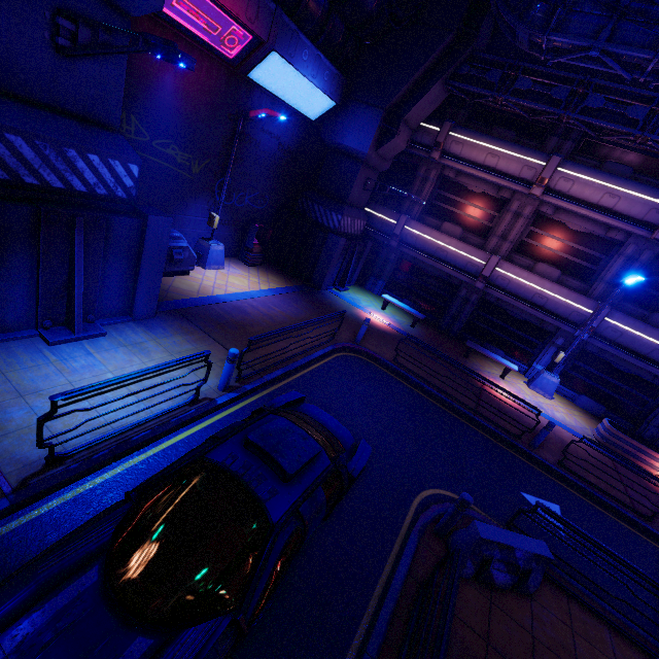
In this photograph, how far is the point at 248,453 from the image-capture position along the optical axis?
434cm

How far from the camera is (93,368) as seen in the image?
21.7 feet

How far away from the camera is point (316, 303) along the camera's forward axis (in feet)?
48.5

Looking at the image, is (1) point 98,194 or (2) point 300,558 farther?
(1) point 98,194

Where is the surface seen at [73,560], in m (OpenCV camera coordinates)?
(-2.39, 2.16, 3.08)

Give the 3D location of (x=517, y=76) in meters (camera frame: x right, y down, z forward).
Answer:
(7.22, -9.71, 12.66)

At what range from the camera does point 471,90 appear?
532 inches

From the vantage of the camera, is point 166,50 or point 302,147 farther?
point 302,147

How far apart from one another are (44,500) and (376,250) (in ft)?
60.5

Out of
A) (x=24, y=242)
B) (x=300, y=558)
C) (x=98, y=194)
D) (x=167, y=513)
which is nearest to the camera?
(x=167, y=513)

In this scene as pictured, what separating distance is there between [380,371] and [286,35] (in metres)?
11.7

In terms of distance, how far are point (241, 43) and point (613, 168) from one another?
50.5 feet

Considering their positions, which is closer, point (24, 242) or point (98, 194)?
point (24, 242)

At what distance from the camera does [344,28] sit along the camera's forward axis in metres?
12.9

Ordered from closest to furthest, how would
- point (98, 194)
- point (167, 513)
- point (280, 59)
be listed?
point (167, 513) < point (98, 194) < point (280, 59)

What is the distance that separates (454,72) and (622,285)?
1121 cm

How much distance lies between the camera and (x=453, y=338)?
59.7 feet

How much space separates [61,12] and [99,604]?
821 centimetres

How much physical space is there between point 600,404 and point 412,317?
980 centimetres

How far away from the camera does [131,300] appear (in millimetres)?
8297

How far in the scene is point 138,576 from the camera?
3104 mm

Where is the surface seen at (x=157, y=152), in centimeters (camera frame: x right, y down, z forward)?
(-555, -568, 1059)

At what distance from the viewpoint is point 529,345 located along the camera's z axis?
671 inches
